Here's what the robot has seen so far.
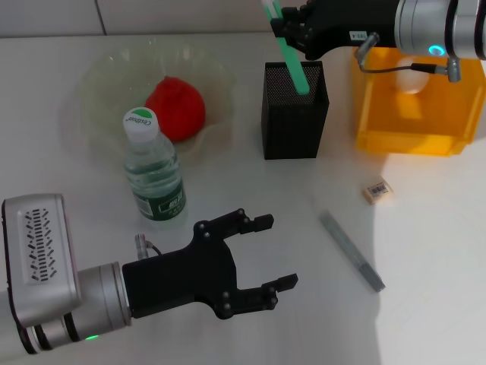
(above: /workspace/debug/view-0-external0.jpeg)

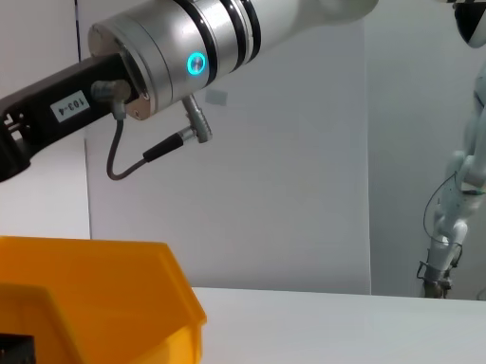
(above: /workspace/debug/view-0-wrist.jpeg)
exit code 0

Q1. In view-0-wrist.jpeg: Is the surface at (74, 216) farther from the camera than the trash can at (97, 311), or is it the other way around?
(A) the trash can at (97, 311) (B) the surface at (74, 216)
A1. B

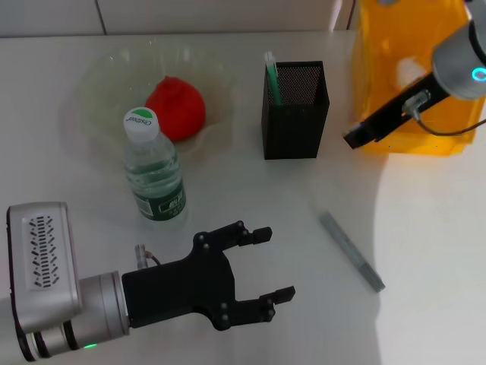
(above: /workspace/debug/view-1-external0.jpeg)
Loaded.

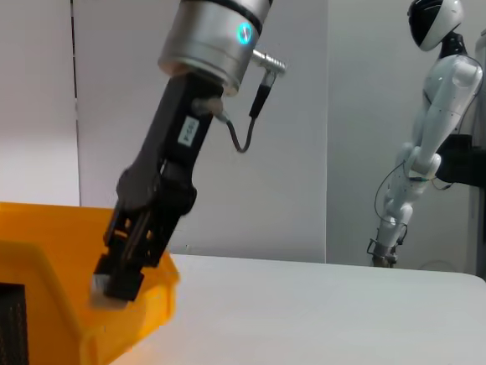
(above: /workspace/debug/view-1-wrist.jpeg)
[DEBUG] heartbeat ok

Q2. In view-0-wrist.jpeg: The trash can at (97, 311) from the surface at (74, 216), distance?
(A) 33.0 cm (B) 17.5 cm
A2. A

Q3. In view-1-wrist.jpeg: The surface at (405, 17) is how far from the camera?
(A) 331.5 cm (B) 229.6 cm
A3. B

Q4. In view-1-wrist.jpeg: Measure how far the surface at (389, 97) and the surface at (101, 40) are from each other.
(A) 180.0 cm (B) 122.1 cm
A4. A

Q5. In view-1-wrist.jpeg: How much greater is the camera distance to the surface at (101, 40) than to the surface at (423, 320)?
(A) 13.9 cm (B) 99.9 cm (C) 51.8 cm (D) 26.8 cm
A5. D

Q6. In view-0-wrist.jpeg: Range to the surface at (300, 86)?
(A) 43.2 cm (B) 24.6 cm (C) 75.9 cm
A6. C

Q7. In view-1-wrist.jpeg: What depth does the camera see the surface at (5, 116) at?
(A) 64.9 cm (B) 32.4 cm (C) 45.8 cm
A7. A

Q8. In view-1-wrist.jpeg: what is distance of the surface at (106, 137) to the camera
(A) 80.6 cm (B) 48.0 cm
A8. A

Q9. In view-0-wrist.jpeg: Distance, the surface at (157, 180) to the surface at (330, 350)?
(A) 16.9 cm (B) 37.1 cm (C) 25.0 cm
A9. B

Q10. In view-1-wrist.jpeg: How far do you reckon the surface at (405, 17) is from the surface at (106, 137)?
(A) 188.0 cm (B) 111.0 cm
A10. A

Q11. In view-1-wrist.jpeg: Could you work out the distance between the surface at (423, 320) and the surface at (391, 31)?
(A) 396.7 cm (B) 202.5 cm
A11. B

